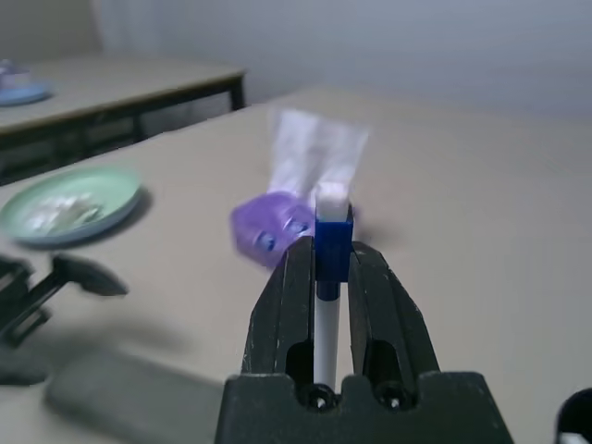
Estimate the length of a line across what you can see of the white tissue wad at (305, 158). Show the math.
Physical size ≈ 9.8 cm
Opposite edges: (272, 150), (354, 171)
Size in pixels = √((354 - 272)² + (171 - 150)²) = 85 px
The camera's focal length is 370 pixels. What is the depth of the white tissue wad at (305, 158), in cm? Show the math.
Depth = focal length · physical size / size in pixels = 370 · 9.8 / 85 = 42.7 cm
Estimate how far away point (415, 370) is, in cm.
7.6
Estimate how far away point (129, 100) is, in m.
1.22
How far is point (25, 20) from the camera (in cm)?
208.5
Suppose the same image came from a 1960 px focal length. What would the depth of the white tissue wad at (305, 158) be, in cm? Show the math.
Depth = focal length · physical size / size in pixels = 1960 · 9.8 / 85 = 226.0 cm
